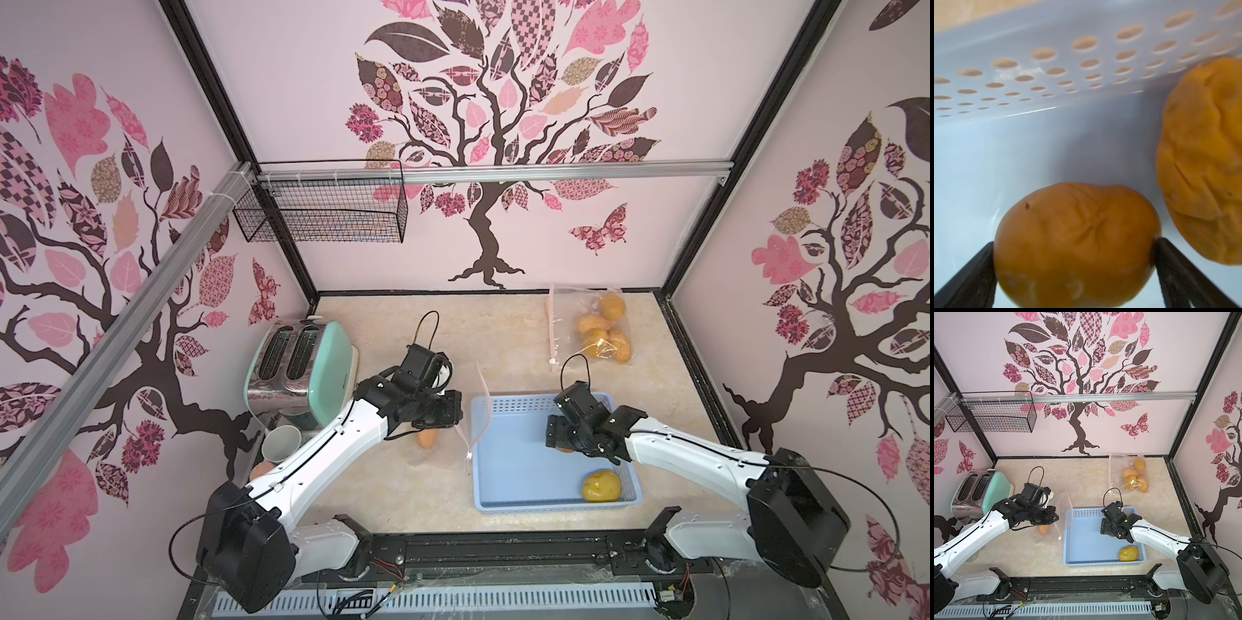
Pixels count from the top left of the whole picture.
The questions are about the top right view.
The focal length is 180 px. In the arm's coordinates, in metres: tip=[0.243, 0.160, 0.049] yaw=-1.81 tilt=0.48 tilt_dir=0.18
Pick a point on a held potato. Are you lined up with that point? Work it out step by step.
Held potato: at (1075, 233)
Spot straight below the gripper: (1079, 251)
Offset right in the picture ≈ 0.002 m
Offset up in the picture ≈ 0.018 m
Picture right, in the arm's axes = (cos(yaw), sin(yaw)) = (cos(-1.81), sin(-1.81)) = (-0.237, -0.972)
Picture up, in the arm's axes = (-sin(yaw), cos(yaw)) = (0.972, -0.237)
Move = offset right × picture right + offset up × picture up = 0.002 × (-0.237, -0.972) + 0.018 × (0.972, -0.237) = (0.017, -0.006) m
Target = tip + move = (0.243, 0.160) + (0.017, -0.006) = (0.260, 0.154) m
Length of the move = √(0.017² + (-0.006)²) = 0.018 m
Lined up (within 0.02 m)? 0.018 < 0.02, so yes
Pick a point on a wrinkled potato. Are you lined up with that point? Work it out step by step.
Wrinkled potato: at (1230, 165)
Spot straight below the gripper: (1079, 251)
Offset right in the picture ≈ 0.061 m
Offset up in the picture ≈ 0.045 m
Picture right, in the arm's axes = (cos(yaw), sin(yaw)) = (cos(-1.81), sin(-1.81)) = (-0.237, -0.972)
Picture up, in the arm's axes = (-sin(yaw), cos(yaw)) = (0.972, -0.237)
Move = offset right × picture right + offset up × picture up = 0.061 × (-0.237, -0.972) + 0.045 × (0.972, -0.237) = (0.029, -0.070) m
Target = tip + move = (0.243, 0.160) + (0.029, -0.070) = (0.272, 0.090) m
Length of the move = √(0.029² + (-0.070)²) = 0.076 m
Lined up (within 0.02 m)? 0.076 ≥ 0.02, so no
